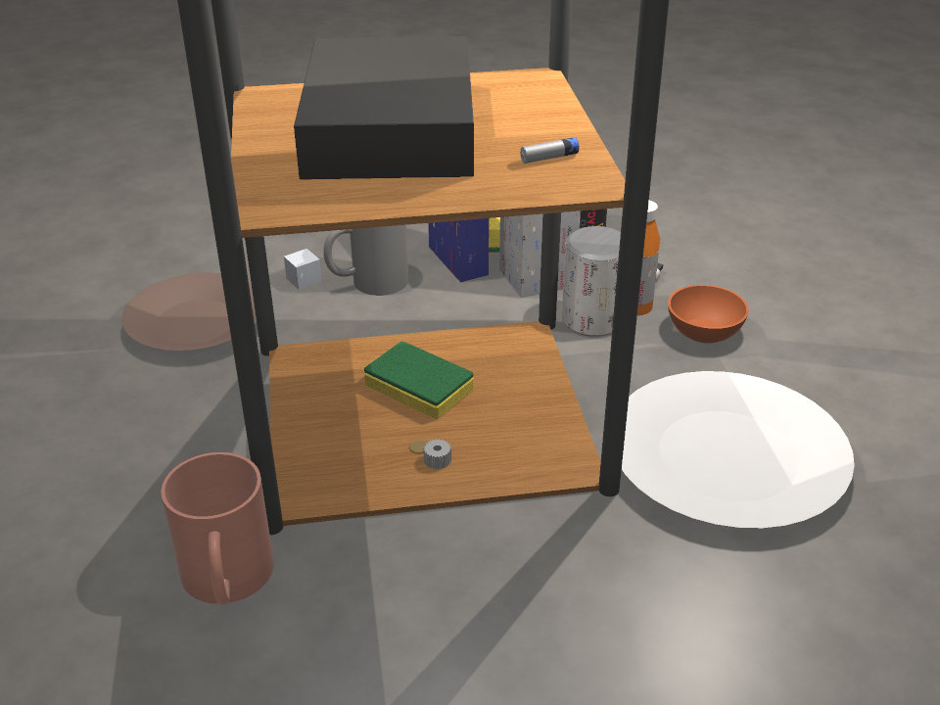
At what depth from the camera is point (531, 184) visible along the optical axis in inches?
36.05

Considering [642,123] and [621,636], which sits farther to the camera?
[621,636]

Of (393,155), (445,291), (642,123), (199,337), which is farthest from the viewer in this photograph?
(445,291)

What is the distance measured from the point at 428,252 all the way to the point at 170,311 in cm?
33.9

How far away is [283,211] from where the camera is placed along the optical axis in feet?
2.88

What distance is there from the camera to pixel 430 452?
1.09 m

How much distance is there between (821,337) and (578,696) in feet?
1.95

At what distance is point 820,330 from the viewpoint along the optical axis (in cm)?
130.1

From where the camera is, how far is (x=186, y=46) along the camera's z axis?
2.498ft

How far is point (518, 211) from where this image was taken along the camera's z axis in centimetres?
88.5

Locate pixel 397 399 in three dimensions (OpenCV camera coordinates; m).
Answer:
(-0.078, 0.051, 1.182)

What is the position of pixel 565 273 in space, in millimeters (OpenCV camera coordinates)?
(110, -91, 1272)

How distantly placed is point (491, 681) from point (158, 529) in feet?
1.17

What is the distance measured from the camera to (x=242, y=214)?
34.46 inches

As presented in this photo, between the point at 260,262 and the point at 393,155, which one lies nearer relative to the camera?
the point at 393,155

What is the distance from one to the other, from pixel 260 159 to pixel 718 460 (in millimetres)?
533

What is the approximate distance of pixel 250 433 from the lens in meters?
0.96

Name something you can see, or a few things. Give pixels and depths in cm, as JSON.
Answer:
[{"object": "battery", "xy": [549, 150], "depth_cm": 94.4}, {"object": "mug", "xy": [220, 536], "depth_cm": 91.9}]
